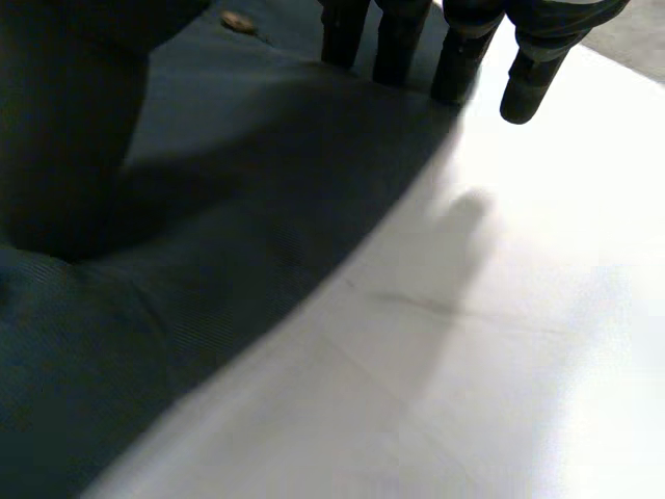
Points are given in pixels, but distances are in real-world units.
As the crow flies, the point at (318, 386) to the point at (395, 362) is 2.7 cm.
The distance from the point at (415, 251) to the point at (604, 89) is 34.8 cm.
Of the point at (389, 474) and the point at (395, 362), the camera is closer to the point at (389, 474).
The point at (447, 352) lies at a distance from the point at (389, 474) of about 4.6 cm.
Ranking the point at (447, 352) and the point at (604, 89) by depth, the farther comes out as the point at (604, 89).
